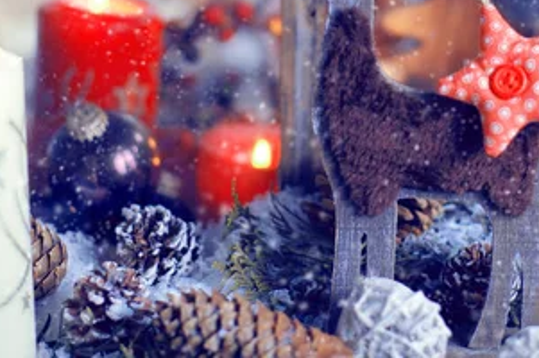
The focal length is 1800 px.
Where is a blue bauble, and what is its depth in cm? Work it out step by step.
Pixel: (99, 169)
Endpoints: (72, 228), (122, 115)
Size in the image = sqrt((122 - 72)**2 + (228 - 115)**2) = 124 px
Real size ~ 6.0 cm
Depth = focal length * real size / size in the image = 1800 * 6.0 / 124 = 87.1 cm
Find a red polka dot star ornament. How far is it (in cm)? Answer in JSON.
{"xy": [514, 79], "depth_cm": 78.3}
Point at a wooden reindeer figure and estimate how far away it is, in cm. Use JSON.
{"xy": [407, 119], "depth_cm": 79.7}
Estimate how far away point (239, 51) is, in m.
0.943
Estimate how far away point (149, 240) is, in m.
0.861
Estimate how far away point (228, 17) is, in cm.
93.7
